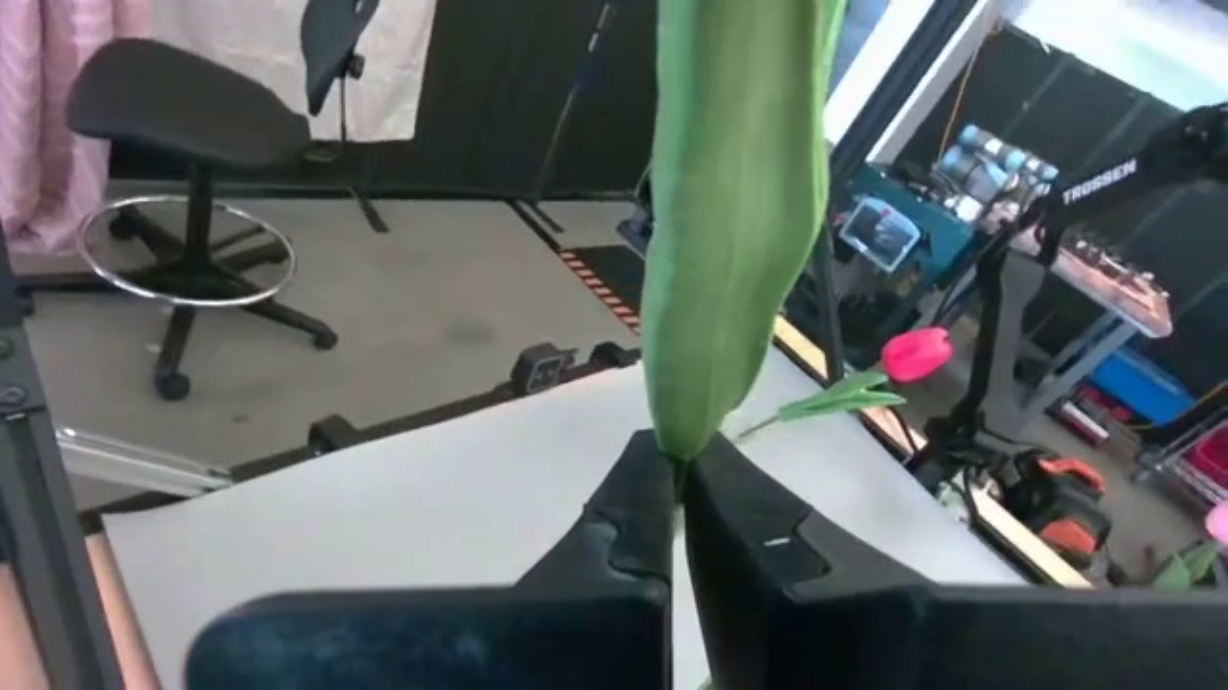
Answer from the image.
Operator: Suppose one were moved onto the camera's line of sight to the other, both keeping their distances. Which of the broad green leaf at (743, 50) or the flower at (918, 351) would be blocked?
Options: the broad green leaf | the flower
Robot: the flower
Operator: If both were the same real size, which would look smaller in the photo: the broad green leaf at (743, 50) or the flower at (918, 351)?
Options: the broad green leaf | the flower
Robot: the flower
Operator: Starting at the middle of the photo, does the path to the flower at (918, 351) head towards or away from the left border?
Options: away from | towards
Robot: away from
